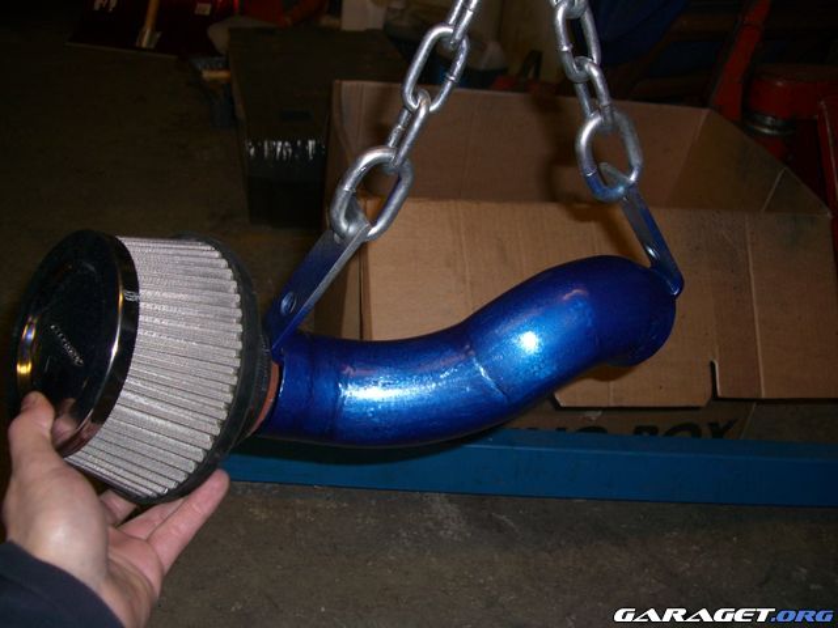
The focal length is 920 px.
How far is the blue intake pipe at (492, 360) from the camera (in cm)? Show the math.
Opposite edges: (267, 413), (674, 308)
True size ≈ 27.7 cm
Apparent size = √((674 − 267)² + (413 − 308)²) = 420 px
Distance = focal length × true size / apparent size = 920 × 27.7 / 420 = 60.7 cm
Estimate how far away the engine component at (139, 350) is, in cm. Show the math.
Opposite edges: (141, 237), (141, 505)
True size ≈ 15.5 cm
Apparent size = 505 − 237 = 268 px
Distance = focal length × true size / apparent size = 920 × 15.5 / 268 = 53.2 cm
